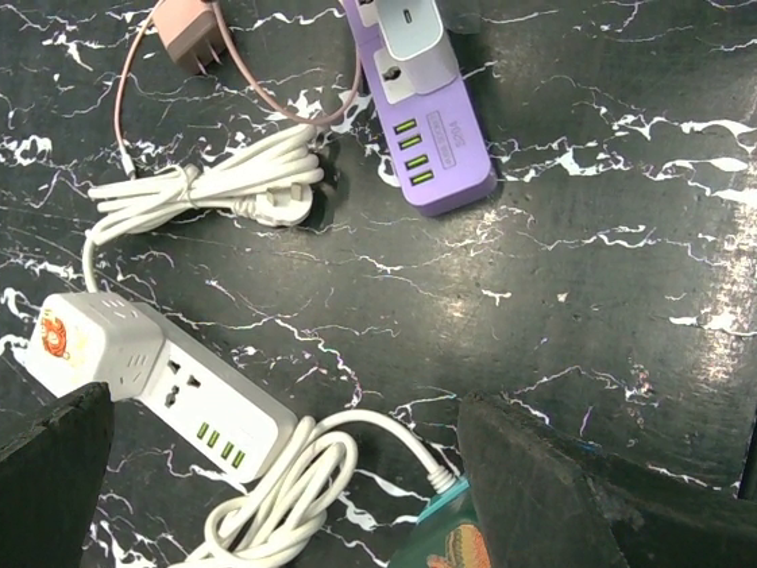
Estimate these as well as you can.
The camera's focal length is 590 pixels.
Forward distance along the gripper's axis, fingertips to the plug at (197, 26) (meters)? 0.322
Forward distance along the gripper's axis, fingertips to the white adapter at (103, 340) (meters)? 0.130
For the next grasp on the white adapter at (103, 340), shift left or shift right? left
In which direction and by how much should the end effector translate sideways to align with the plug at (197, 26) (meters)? left by 0.062
